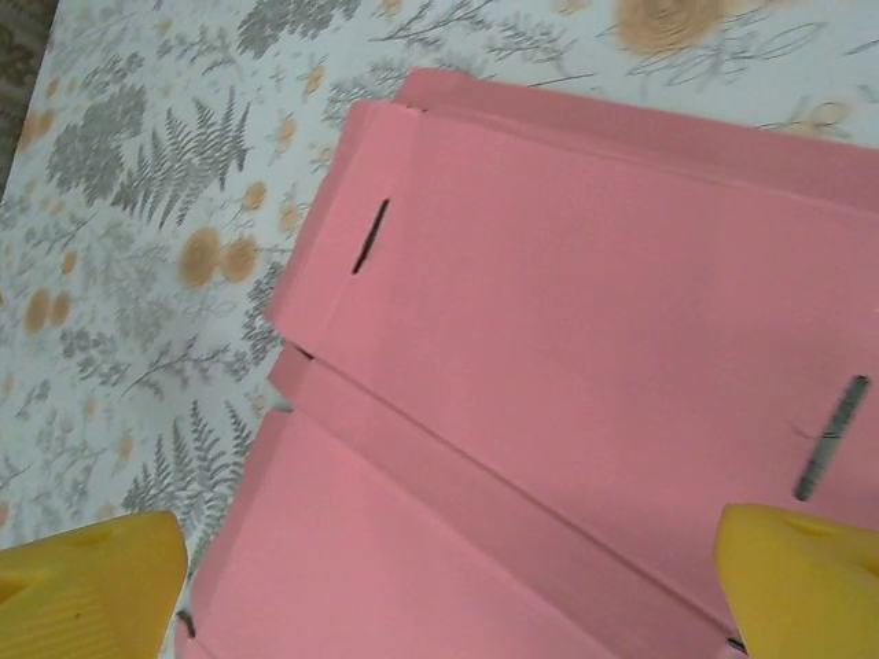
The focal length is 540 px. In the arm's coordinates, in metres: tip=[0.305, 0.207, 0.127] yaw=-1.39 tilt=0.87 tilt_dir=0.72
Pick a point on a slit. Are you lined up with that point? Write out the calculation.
Slit: pixel (382, 209)
Where the gripper would land if it went straight down: (617, 502)
Offset right in the image ≈ -0.094 m
Offset up in the image ≈ 0.135 m
Image right, in the arm's axes = (cos(yaw), sin(yaw)) = (cos(-1.39), sin(-1.39)) = (0.180, -0.984)
Image up, in the arm's axes = (-sin(yaw), cos(yaw)) = (0.984, 0.180)
Move = offset right · image right + offset up · image up = -0.094 · (0.180, -0.984) + 0.135 · (0.984, 0.180) = (0.116, 0.117) m
Goal = tip + move = (0.305, 0.207) + (0.116, 0.117) = (0.421, 0.324) m
Distance to move = √(0.116² + 0.117²) = 0.165 m
Lined up (within 0.02 m)? 0.165 ≥ 0.02, so no
